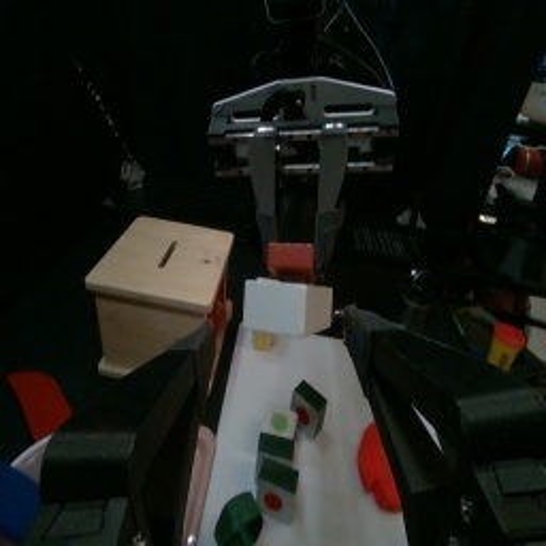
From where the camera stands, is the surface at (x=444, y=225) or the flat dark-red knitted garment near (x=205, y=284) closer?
I can't tell, because I don't see any flat dark-red knitted garment.
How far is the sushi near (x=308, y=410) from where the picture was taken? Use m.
around 0.380 m
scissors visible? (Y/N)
N
